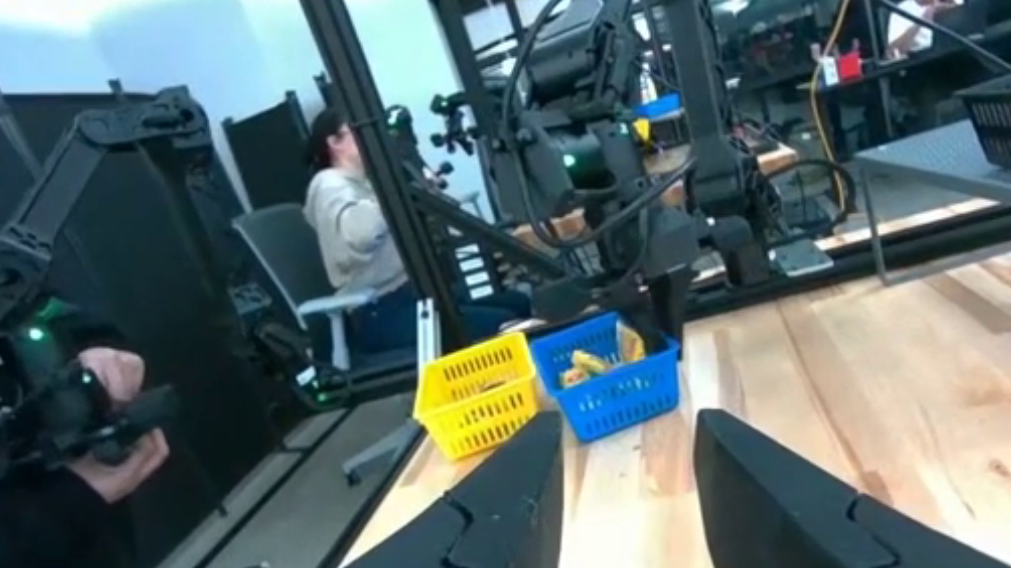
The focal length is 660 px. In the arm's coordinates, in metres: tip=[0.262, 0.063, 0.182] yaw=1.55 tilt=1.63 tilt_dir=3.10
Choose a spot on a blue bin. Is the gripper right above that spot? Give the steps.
Blue bin: at (627, 397)
Going straight down, the gripper lands: below the image
Gap right in the image ~ -0.026 m
Gap up in the image ~ 0.403 m
Image right, in the arm's axes = (cos(yaw), sin(yaw)) = (cos(1.55), sin(1.55)) = (0.021, 1.000)
Image up, in the arm's axes = (-sin(yaw), cos(yaw)) = (-1.000, 0.021)
Move = gap right * image right + gap up * image up = -0.026 * (0.021, 1.000) + 0.403 * (-1.000, 0.021) = (-0.404, -0.018) m
Goal = tip + move = (0.262, 0.063) + (-0.404, -0.018) = (-0.142, 0.045) m
Distance to move = sqrt((-0.404)**2 + (-0.018)**2) = 0.404 m
Lined up (within 0.02 m)? 0.404 >= 0.02, so no
